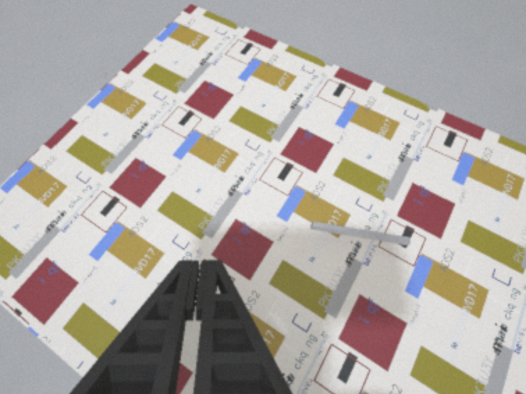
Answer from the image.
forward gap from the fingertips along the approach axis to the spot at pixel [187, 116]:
56 mm
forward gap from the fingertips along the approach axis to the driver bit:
12 mm
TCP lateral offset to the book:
right 53 mm
